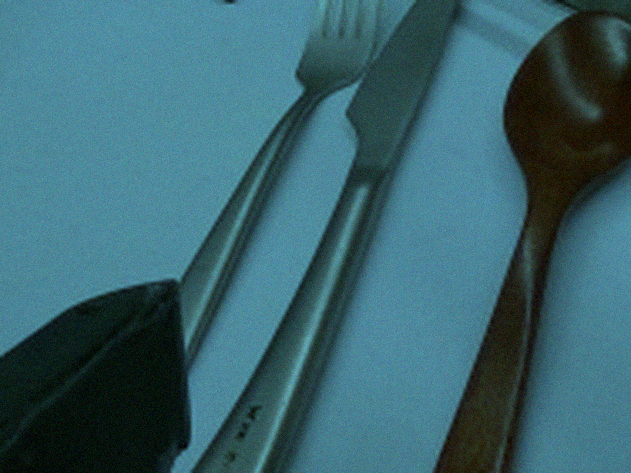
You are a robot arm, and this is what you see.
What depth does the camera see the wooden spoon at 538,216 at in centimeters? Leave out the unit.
17.2
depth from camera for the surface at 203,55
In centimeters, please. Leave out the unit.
26.7
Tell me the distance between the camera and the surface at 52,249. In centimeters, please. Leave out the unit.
21.2
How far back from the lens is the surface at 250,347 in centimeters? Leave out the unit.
17.3
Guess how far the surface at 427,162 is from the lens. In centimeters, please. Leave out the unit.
20.3
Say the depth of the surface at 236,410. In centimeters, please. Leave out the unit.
16.0
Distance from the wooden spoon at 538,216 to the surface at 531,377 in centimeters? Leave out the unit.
4.2
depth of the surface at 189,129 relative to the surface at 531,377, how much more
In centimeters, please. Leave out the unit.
8.7
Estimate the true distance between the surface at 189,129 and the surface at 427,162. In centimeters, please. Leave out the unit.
7.8
